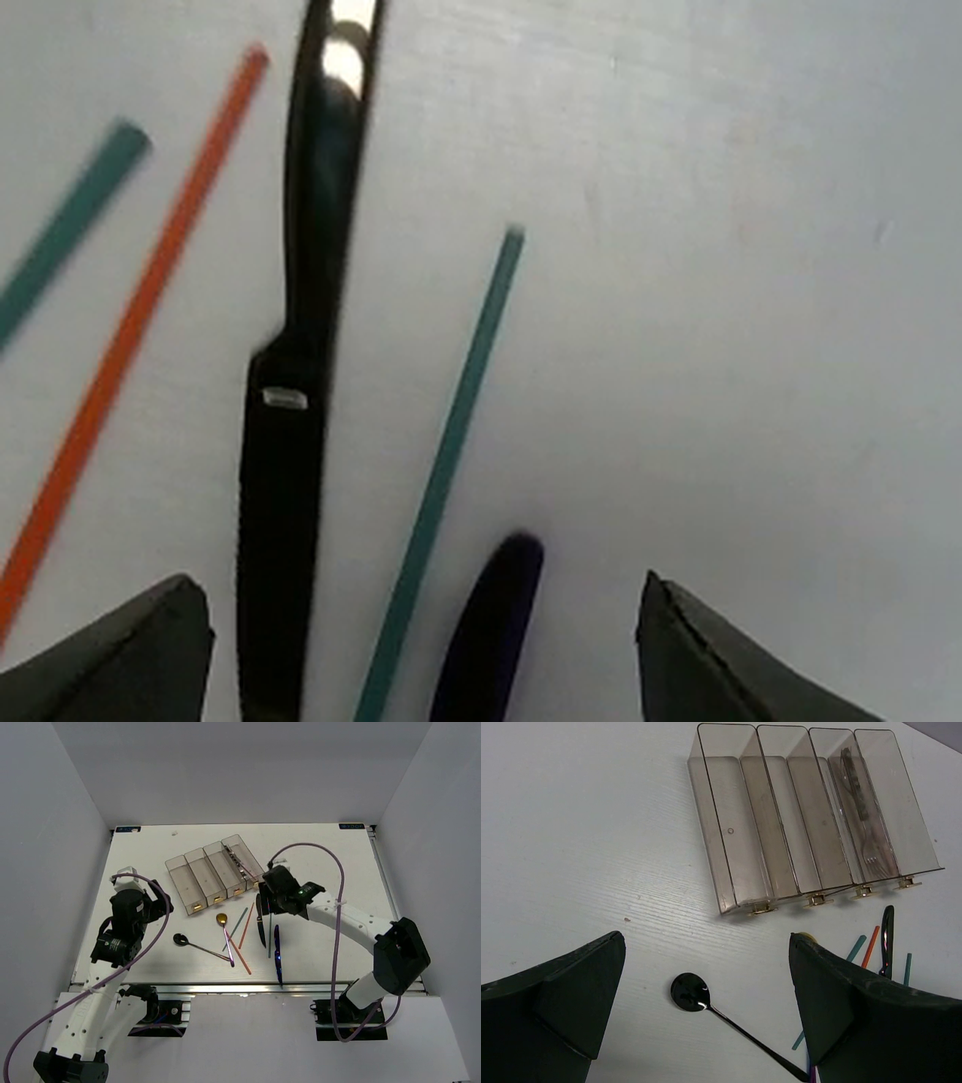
Work out how far the thin straight teal chopstick at (414, 581) is from the camera's viewpoint.
[1] 252 millimetres
[2] 80 millimetres
[3] 45 millimetres
[4] 142 millimetres

1

Estimate the real-world distance between the flat orange chopstick at (114, 363) and the thin straight teal chopstick at (414, 581).
[1] 169 millimetres
[2] 86 millimetres

2

The flat orange chopstick at (114, 363) — depth?
[1] 247 millimetres
[2] 498 millimetres

1

Checking: how far is the shiny black knife at (310, 336) from my camera right now?
[1] 489 millimetres
[2] 244 millimetres

2

Check which of the point at (82, 701) and the point at (34, 407) is farther from the camera.
[1] the point at (82, 701)
[2] the point at (34, 407)

2

Give me the depth of the point at (760, 276).
[1] 67 millimetres
[2] 243 millimetres
[3] 103 millimetres
[4] 158 millimetres

2

depth from camera for the point at (165, 235)
[1] 1034 millimetres
[2] 243 millimetres
[3] 501 millimetres
[4] 2132 millimetres

2

Please estimate how far the point at (66, 12) lies from the shiny black knife at (310, 336).
[1] 23 millimetres
[2] 87 millimetres
[3] 12 millimetres
[4] 45 millimetres

2

